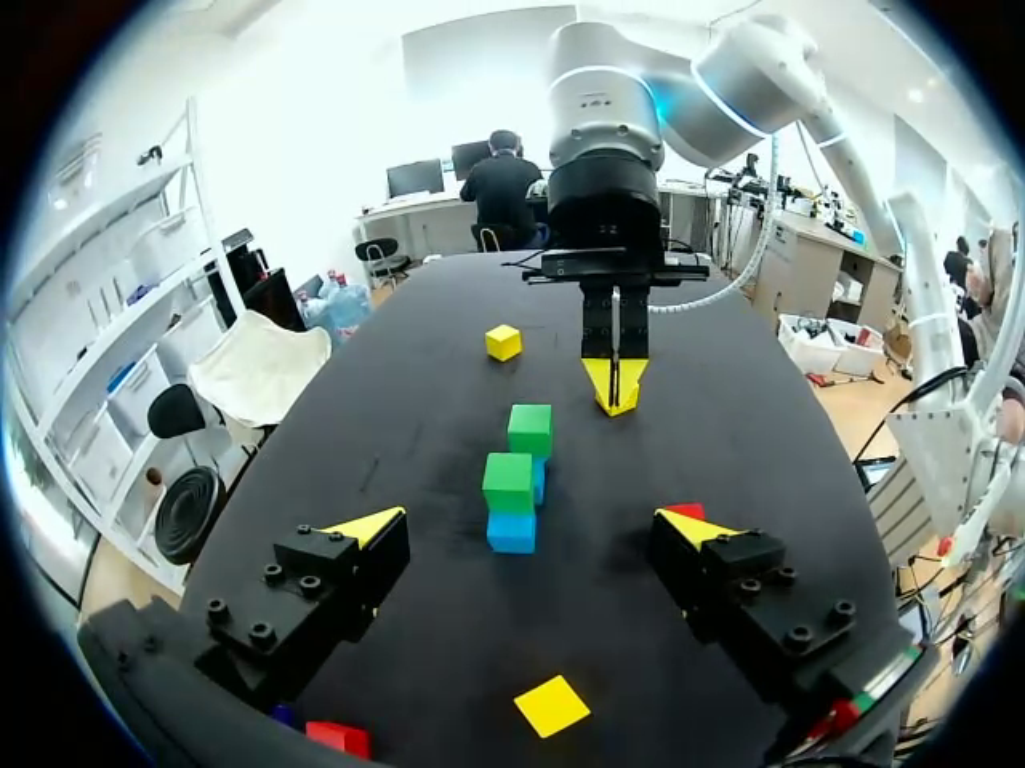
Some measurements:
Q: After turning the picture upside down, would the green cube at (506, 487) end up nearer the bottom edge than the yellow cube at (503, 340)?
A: no
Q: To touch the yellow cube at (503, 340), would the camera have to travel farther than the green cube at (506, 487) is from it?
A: yes
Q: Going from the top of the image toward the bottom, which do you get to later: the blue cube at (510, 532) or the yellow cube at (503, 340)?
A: the blue cube
